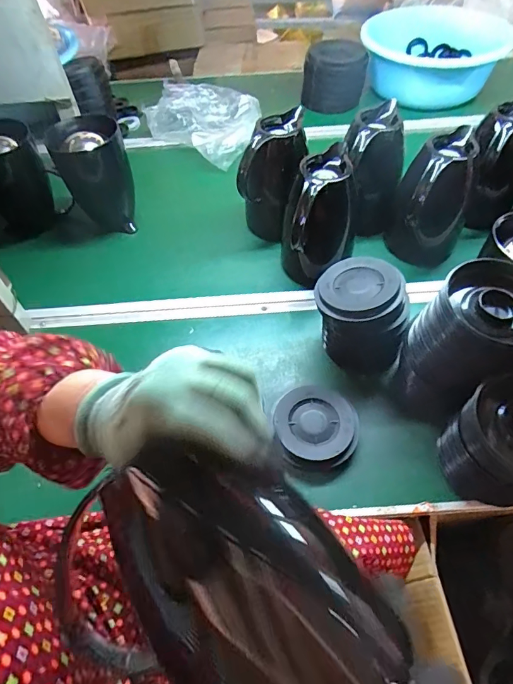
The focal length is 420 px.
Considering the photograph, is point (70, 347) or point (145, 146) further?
point (145, 146)

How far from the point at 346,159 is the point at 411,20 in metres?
0.955

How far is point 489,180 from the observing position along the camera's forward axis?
2.421 ft

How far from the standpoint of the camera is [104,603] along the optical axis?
1.256 feet

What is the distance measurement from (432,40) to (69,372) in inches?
62.21

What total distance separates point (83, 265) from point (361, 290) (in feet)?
1.980

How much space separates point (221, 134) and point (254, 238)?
1.014 feet

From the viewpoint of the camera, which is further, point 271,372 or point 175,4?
point 175,4

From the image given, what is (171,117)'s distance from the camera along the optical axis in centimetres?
97.5

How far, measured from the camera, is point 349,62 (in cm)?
104.6

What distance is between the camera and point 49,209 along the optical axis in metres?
0.825

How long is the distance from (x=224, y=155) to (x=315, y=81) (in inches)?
14.67

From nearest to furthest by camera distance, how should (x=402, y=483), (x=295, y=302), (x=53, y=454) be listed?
(x=53, y=454) < (x=402, y=483) < (x=295, y=302)

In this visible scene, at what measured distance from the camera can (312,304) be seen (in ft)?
2.351

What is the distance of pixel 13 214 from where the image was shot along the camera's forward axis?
0.809 metres

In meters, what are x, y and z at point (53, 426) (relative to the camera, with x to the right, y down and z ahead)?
(-0.144, 0.060, 0.299)

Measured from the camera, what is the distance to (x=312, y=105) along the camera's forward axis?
45.49 inches

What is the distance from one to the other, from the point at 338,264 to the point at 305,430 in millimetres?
248

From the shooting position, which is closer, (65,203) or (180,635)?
(180,635)

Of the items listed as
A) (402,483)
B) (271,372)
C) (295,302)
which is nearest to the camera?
(402,483)

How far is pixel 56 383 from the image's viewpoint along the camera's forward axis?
1.017ft

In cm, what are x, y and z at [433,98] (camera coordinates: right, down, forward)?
(46.7, -64.4, 109.6)

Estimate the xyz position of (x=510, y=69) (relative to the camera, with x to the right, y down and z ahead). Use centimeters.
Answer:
(63.9, -68.6, 104.1)
